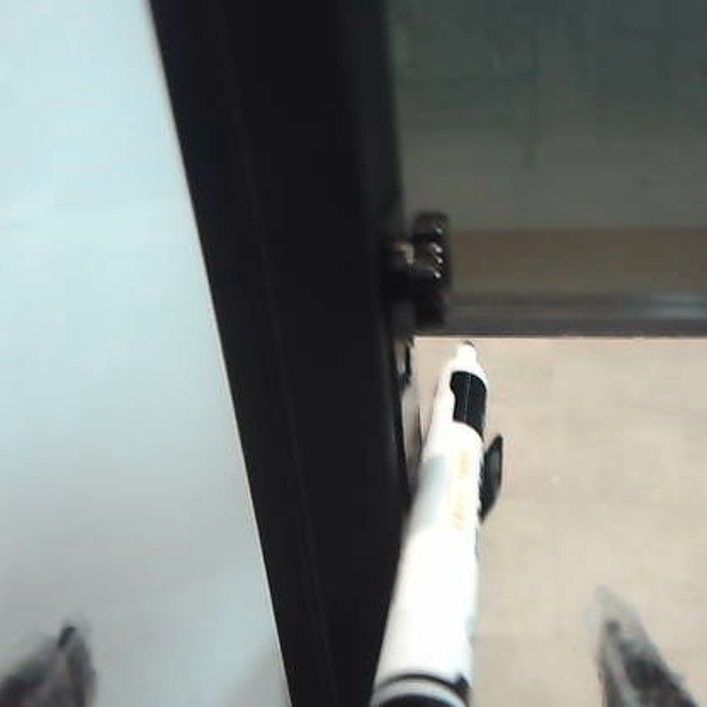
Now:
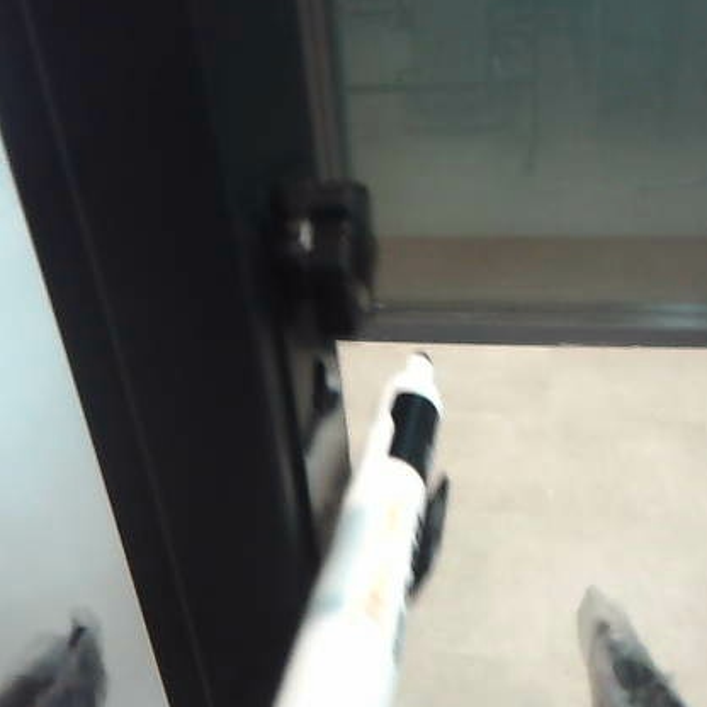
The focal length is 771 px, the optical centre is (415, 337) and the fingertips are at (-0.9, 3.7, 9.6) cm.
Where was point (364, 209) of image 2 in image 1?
[445, 232]
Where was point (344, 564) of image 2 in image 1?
[432, 493]
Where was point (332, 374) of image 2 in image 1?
[414, 356]
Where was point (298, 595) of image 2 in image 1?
[397, 519]
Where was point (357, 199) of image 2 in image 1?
[440, 224]
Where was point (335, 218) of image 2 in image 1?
[427, 240]
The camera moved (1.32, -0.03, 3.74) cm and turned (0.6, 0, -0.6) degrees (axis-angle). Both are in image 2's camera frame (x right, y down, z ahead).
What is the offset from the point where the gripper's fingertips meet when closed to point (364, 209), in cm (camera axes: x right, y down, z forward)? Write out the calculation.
Same point in image 1: (445, 232)
Lens distortion: small
Corrected for the turn = (445, 232) rotated by (-0.6, 0, 0.6) degrees = (446, 241)
Parallax in x = 446 − 364 = 82 px
Pixels from centre = 446 − 415 = 31 px
Depth = (focal length × move right − pixels from centre × move ahead) / parallax = (771 × 1.32 − 31 × 3.74) / 82 = (1017.72 − 115.94) / 82 = 901.78 / 82 = 11.0 cm
Right of the camera = (x − centre x) × depth / focal length = (364 − 415) × 11.0 / 771 = -0.7 cm
Down from the camera = (y − centre y) × depth / focal length = (209 − 337) × 11.0 / 771 = -1.8 cm
From the fingertips = (right, down, depth) − fingertips = (-0.7, -1.8, 11.0) − (-0.9, 3.7, 9.6) = (0.2, -5.5, 1.4) cm
If I closed now, would that point be between the fingertips? no
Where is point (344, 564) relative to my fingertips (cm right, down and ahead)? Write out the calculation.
Same point in image 1: (432, 493)
Lens distortion: small
Corrected for the turn = (432, 493) rotated by (-0.6, 0, 0.6) degrees = (430, 502)
Parallax in x = 430 − 344 = 86 px
Pixels from centre = 430 − 415 = 15 px
Depth = (focal length × move right − pixels from centre × move ahead) / parallax = (771 × 1.32 − 15 × 3.74) / 86 = (1017.72 − 56.1) / 86 = 961.62 / 86 = 11.2 cm
Right of the camera = (x − centre x) × depth / focal length = (344 − 415) × 11.2 / 771 = -1.0 cm
Down from the camera = (y − centre y) × depth / focal length = (564 − 337) × 11.2 / 771 = 3.3 cm
From the fingertips = (right, down, depth) − fingertips = (-1.0, 3.3, 11.2) − (-0.9, 3.7, 9.6) = (-0.1, -0.4, 1.6) cm
If I closed now, would that point be between the fingertips? no
